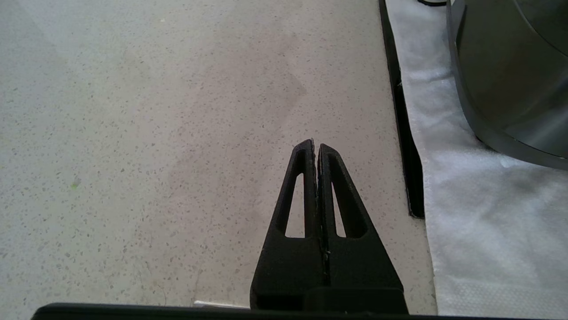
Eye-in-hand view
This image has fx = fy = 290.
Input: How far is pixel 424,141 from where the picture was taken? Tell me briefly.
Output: Maybe 13.6 inches.
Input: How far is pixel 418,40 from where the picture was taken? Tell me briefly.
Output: Maybe 16.6 inches.
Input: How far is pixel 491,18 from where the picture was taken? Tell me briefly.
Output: Maybe 10.7 inches.
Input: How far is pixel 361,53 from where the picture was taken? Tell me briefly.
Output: Maybe 17.4 inches.
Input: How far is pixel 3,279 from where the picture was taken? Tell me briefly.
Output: Maybe 11.5 inches.
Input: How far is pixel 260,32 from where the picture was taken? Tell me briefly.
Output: Maybe 18.4 inches.
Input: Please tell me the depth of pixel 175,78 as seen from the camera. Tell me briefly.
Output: Roughly 16.4 inches.
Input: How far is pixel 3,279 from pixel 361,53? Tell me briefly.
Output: Best guess: 20.4 inches.
